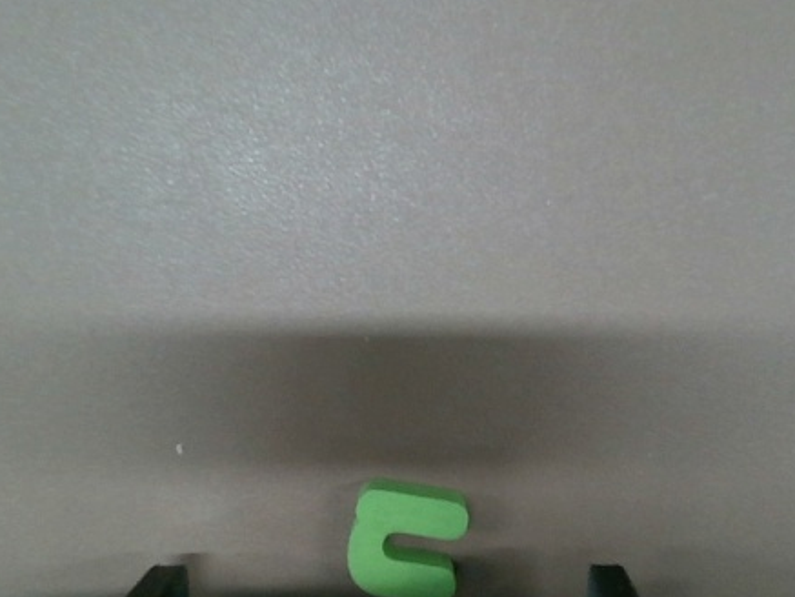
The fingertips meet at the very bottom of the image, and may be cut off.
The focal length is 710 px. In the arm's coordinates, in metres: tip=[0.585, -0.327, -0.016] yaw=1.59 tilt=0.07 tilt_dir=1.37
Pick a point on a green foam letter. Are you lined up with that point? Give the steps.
Green foam letter: at (372, 543)
Going straight down, the gripper lands at: (388, 582)
Offset right in the image ≈ -0.003 m
Offset up in the image ≈ 0.014 m
Image right, in the arm's axes = (cos(yaw), sin(yaw)) = (cos(1.59), sin(1.59)) = (-0.019, 1.000)
Image up, in the arm's axes = (-sin(yaw), cos(yaw)) = (-1.000, -0.019)
Move = offset right * image right + offset up * image up = -0.003 * (-0.019, 1.000) + 0.014 * (-1.000, -0.019) = (-0.014, -0.003) m
Goal = tip + move = (0.585, -0.327) + (-0.014, -0.003) = (0.571, -0.330) m
Distance to move = sqrt((-0.014)^2 + (-0.003)^2) = 0.014 m
Lined up (within 0.02 m)? 0.014 < 0.02, so yes
